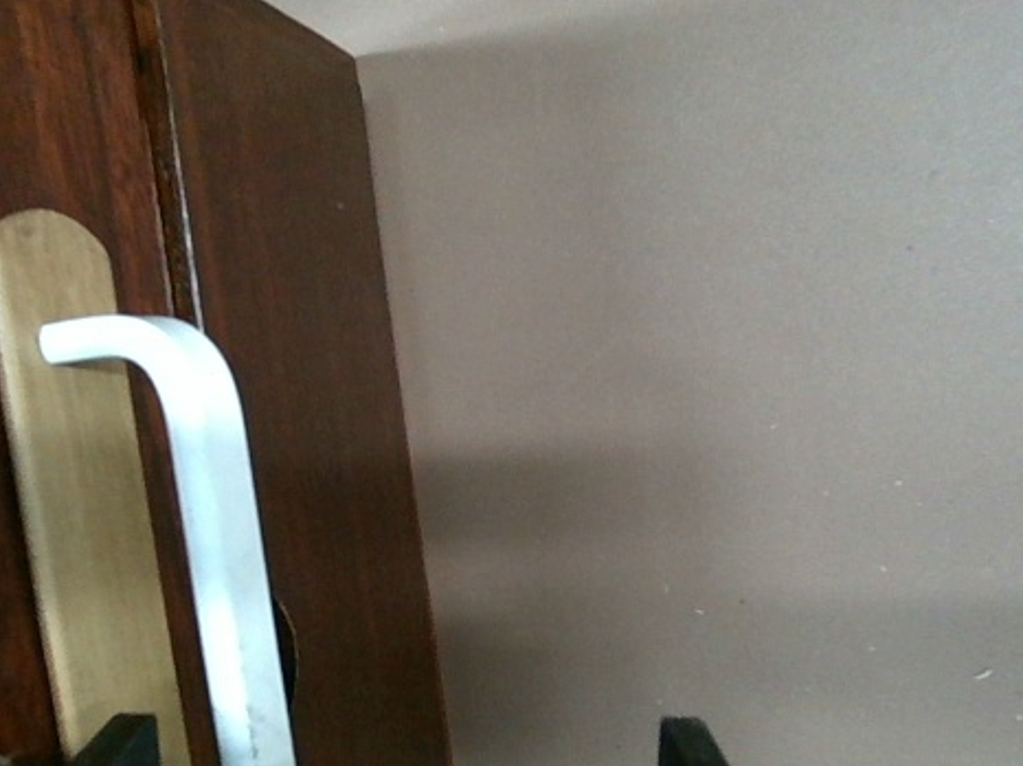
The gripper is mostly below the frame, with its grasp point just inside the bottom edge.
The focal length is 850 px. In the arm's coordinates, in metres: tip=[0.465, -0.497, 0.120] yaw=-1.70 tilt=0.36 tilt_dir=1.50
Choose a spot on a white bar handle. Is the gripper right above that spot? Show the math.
White bar handle: at (225, 606)
Spot straight below the gripper: (570, 582)
Error right in the image ≈ -0.022 m
Error up in the image ≈ 0.035 m (as if seen from straight overhead; perspective puts the point's pixel below the landing spot)
Image right, in the arm's axes = (cos(yaw), sin(yaw)) = (cos(-1.70), sin(-1.70)) = (-0.129, -0.992)
Image up, in the arm's axes = (-sin(yaw), cos(yaw)) = (0.992, -0.129)
Move = error right · image right + error up · image up = -0.022 · (-0.129, -0.992) + 0.035 · (0.992, -0.129) = (0.038, 0.017) m
Target = tip + move = (0.465, -0.497) + (0.038, 0.017) = (0.503, -0.480) m
Length of the move = √(0.038² + 0.017²) = 0.042 m
Lined up (within 0.02 m)? 0.042 ≥ 0.02, so no
